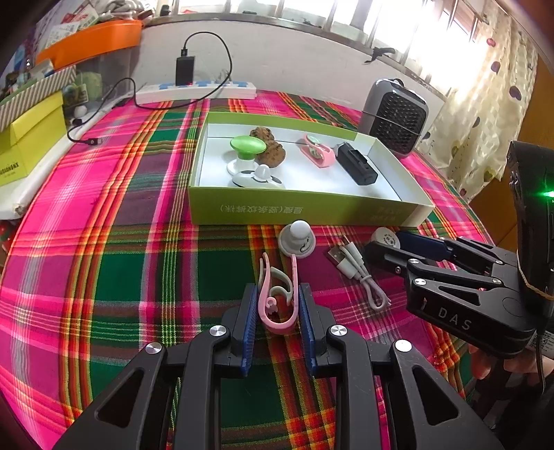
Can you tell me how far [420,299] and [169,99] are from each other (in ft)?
1.563

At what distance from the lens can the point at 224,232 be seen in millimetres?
152

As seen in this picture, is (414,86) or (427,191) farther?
(414,86)

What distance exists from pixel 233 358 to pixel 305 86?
25.44 inches

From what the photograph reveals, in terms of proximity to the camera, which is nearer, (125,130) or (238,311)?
(238,311)

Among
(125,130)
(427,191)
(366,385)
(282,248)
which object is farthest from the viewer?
(427,191)

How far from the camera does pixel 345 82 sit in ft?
1.601

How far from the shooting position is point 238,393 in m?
0.089

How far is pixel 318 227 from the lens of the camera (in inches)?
6.88

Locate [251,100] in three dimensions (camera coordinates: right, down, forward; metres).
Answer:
(-0.051, -0.279, 0.373)

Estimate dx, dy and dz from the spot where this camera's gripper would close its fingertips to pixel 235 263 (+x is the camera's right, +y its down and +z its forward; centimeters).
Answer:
(-2.7, -1.7, 0.8)

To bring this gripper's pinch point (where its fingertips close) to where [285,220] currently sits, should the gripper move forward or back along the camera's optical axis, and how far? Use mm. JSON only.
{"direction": "forward", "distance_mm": 31}

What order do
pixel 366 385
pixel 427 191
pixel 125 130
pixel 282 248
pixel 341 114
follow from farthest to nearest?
pixel 341 114 > pixel 427 191 > pixel 125 130 > pixel 282 248 > pixel 366 385

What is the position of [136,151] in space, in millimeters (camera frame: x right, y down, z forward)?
(-163, -97, 194)

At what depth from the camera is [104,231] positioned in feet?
0.417

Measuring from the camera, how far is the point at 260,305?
0.346 ft

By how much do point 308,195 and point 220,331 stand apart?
0.104 m

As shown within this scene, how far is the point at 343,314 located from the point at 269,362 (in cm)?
5.8

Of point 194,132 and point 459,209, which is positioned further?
point 459,209

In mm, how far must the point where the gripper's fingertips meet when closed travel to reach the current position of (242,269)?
26

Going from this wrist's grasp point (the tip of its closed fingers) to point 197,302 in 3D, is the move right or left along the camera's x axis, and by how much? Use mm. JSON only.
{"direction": "left", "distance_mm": 47}

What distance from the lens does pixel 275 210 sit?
0.151 metres

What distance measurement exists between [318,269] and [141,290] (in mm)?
120

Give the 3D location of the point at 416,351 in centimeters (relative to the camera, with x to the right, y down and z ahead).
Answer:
(5.2, 4.3, 5.8)

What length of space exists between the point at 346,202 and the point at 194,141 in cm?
18.8

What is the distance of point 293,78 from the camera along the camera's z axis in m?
0.474

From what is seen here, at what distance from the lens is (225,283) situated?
0.421ft
